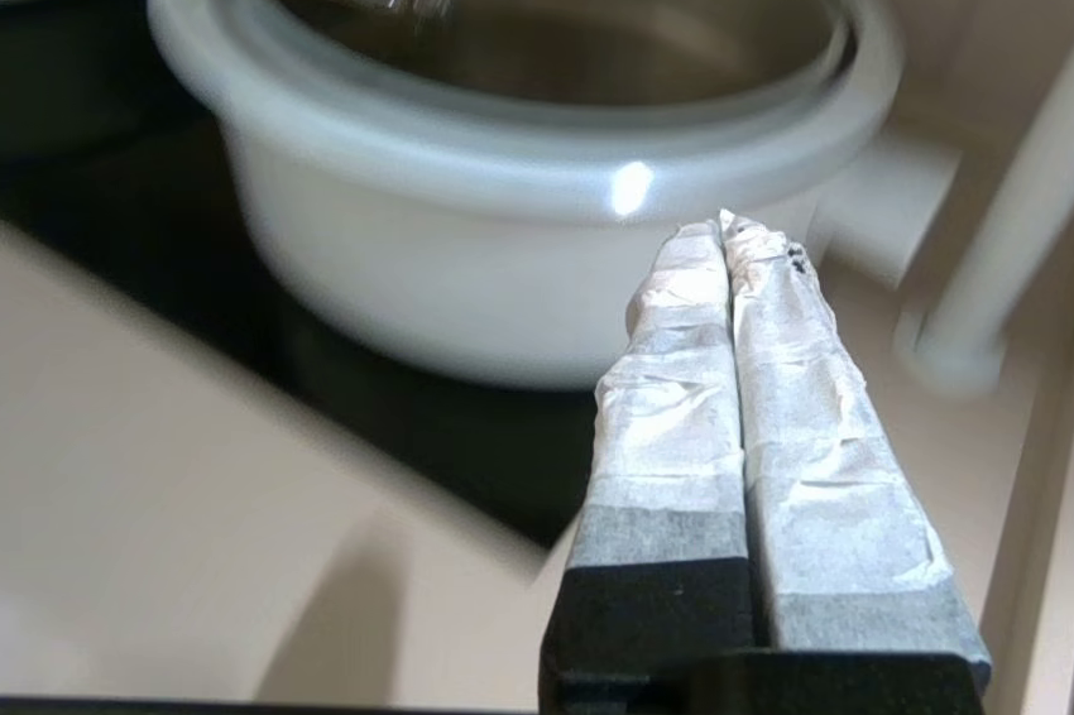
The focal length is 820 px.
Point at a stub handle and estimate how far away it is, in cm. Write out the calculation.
Pixel: (888, 205)
Edges: (831, 179), (931, 224)
Span in pixels = √((931 − 831)² + (224 − 179)²) = 110 px
True span ≈ 4.7 cm
Distance from the camera = focal length × true span / span in pixels = 820 × 4.7 / 110 = 35.0 cm
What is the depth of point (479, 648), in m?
0.277
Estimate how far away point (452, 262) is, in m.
0.316
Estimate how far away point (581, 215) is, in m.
0.294
